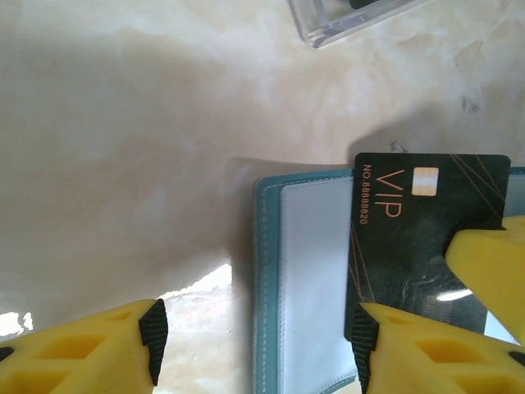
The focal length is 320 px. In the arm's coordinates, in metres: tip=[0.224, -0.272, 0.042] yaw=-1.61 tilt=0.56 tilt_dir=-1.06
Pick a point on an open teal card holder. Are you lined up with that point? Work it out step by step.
Open teal card holder: pixel (307, 271)
Where the gripper would land: (221, 279)
Error right in the picture ≈ 0.034 m
Error up in the picture ≈ -0.001 m
Picture right, in the arm's axes = (cos(yaw), sin(yaw)) = (cos(-1.61), sin(-1.61)) = (-0.039, -0.999)
Picture up, in the arm's axes = (-sin(yaw), cos(yaw)) = (0.999, -0.039)
Move = error right × picture right + error up × picture up = 0.034 × (-0.039, -0.999) + (-0.001) × (0.999, -0.039) = (-0.002, -0.034) m
Target = tip + move = (0.224, -0.272) + (-0.002, -0.034) = (0.222, -0.306) m
Length of the move = √((-0.002)² + (-0.034)²) = 0.034 m
Lined up (within 0.02 m)? 0.034 ≥ 0.02, so no
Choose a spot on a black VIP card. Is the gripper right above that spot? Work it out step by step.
Black VIP card: pixel (426, 222)
Where the gripper would land: (221, 279)
Error right in the picture ≈ 0.076 m
Error up in the picture ≈ 0.019 m
Picture right, in the arm's axes = (cos(yaw), sin(yaw)) = (cos(-1.61), sin(-1.61)) = (-0.039, -0.999)
Picture up, in the arm's axes = (-sin(yaw), cos(yaw)) = (0.999, -0.039)
Move = error right × picture right + error up × picture up = 0.076 × (-0.039, -0.999) + 0.019 × (0.999, -0.039) = (0.016, -0.077) m
Target = tip + move = (0.224, -0.272) + (0.016, -0.077) = (0.240, -0.349) m
Length of the move = √(0.016² + (-0.077)²) = 0.079 m
Lined up (within 0.02 m)? 0.079 ≥ 0.02, so no
